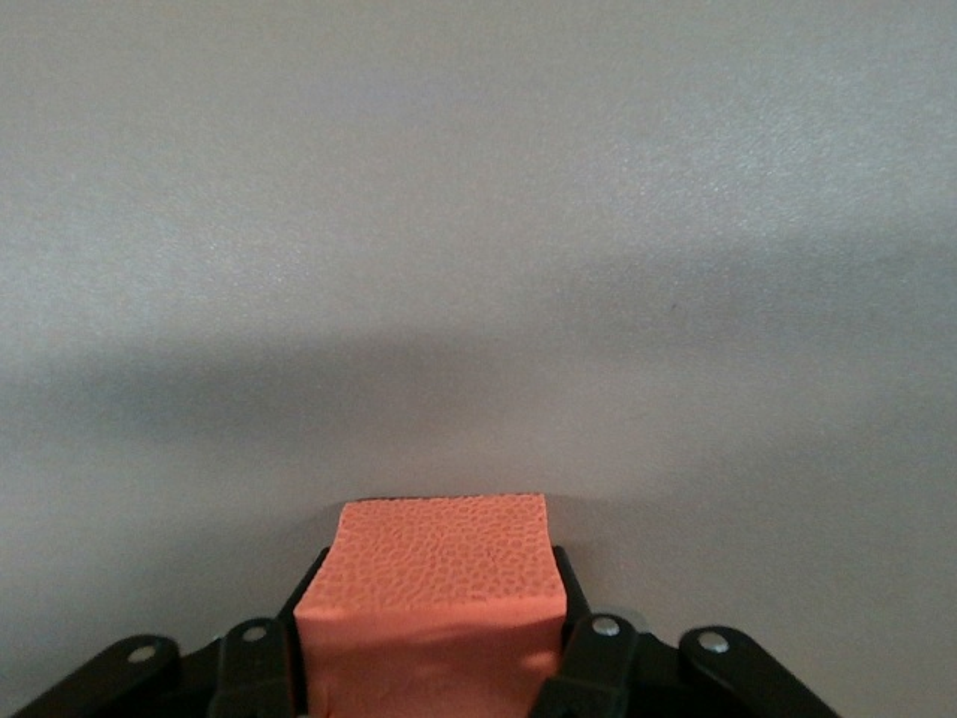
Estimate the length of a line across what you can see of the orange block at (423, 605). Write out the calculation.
Actual size ~ 5.4 cm
Edges: (298, 605), (564, 605)
Apparent size = 564 - 298 = 266 px
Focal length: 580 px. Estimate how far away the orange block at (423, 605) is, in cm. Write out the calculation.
Depth = focal length * actual size / apparent size = 580 * 5.4 / 266 = 11.8 cm
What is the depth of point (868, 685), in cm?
16.4
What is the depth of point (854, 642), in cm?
16.2
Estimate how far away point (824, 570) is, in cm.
15.9
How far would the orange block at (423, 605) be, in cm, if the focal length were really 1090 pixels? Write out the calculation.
Depth = focal length * actual size / apparent size = 1090 * 5.4 / 266 = 22.1 cm
